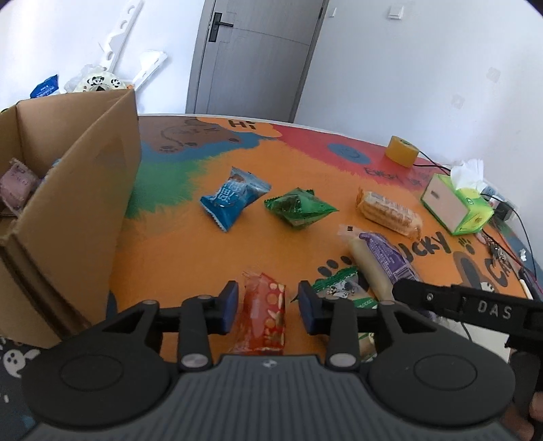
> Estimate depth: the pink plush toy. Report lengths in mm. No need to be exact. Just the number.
pink plush toy not visible
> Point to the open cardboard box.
(78,211)
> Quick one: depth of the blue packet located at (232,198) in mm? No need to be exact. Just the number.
218
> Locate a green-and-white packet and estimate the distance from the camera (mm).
(341,288), 172 millimetres
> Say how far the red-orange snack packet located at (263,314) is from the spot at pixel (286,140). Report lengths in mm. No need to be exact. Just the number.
369
